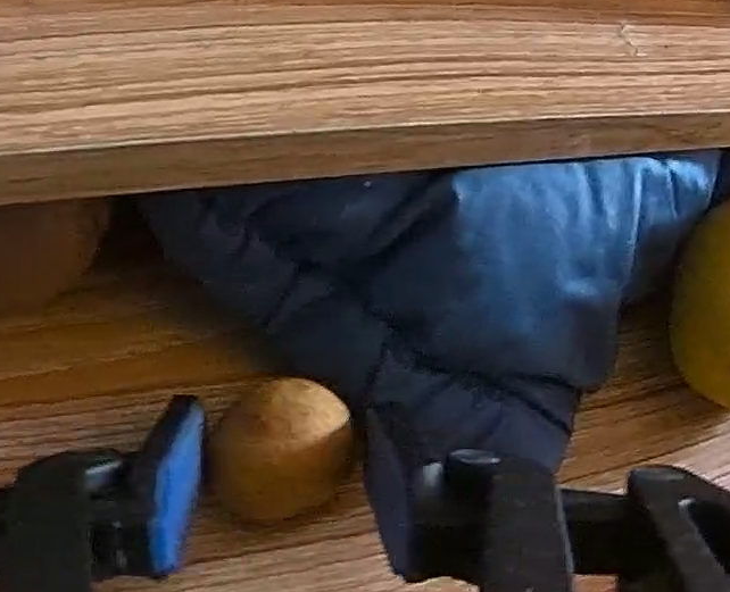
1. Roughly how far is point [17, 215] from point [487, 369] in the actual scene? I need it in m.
About 0.099 m apart.
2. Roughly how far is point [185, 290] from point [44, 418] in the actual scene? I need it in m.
About 0.045 m apart.
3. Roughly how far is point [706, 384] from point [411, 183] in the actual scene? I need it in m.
About 0.090 m apart.
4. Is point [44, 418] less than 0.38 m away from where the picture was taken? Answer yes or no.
yes
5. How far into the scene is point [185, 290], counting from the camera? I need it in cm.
It's about 19.0 cm away.
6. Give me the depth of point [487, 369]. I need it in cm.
Point [487, 369] sits about 17.2 cm away.
